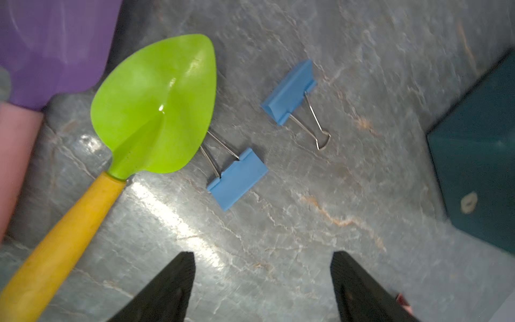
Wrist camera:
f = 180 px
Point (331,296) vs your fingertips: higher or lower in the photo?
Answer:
lower
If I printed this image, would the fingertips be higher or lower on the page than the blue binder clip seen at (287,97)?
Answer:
lower
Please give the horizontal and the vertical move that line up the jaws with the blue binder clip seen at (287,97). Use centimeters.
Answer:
right: 2 centimetres, up: 6 centimetres
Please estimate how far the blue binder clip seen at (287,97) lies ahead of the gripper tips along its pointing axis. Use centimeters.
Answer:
10 centimetres
